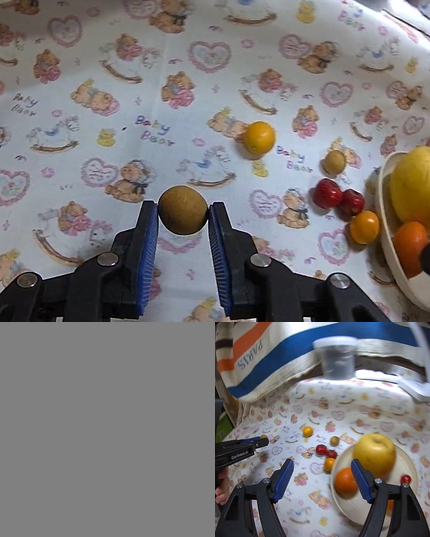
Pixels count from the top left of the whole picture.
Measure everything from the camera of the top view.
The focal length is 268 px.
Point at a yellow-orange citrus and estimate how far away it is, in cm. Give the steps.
Position in the image: (259, 137)
Edges: (249, 125), (268, 152)
Size in the image = √((268 - 249)² + (152 - 125)²) = 33 px
Actual size ≈ 2.9 cm
Depth = focal length · actual size / size in the image = 268 · 2.9 / 33 = 23.6 cm
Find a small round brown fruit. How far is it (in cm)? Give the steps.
Position in the image: (182, 209)
Edges: (164, 192), (201, 229)
Size in the image = √((201 - 164)² + (229 - 192)²) = 52 px
Actual size ≈ 2.5 cm
Depth = focal length · actual size / size in the image = 268 · 2.5 / 52 = 12.9 cm
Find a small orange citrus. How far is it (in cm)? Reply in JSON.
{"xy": [365, 227], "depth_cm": 17.1}
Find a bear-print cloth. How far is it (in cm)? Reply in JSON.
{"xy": [51, 94], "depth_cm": 23.7}
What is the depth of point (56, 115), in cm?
22.6
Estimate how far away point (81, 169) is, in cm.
19.5
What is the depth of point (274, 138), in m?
0.224
